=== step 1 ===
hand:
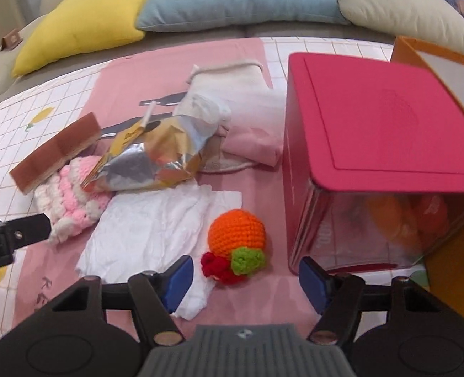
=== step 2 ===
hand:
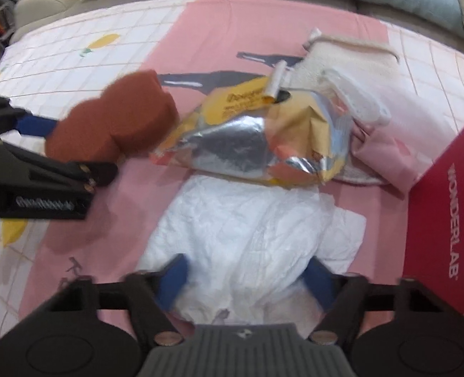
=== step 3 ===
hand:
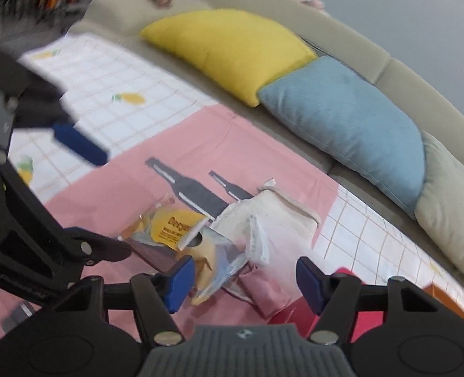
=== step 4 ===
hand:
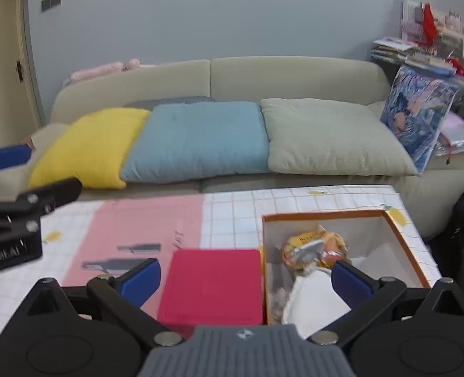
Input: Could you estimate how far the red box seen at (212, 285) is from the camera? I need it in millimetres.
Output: Estimated at 297 millimetres.
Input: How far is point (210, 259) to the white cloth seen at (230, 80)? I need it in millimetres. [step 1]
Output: Estimated: 216 millimetres.
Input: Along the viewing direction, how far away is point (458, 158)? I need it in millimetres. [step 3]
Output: Point (458, 158) sits about 863 millimetres away.
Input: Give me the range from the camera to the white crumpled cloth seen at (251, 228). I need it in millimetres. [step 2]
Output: Close to 157 millimetres.
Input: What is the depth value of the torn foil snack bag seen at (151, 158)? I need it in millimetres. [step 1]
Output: 214 millimetres.
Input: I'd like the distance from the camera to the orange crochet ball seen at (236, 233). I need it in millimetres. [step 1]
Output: It's roughly 174 millimetres from the lens.
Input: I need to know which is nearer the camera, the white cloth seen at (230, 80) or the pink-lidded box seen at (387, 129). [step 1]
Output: Closer: the pink-lidded box
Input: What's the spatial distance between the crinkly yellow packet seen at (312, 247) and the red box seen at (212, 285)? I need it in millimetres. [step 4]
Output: Looks like 160 millimetres.
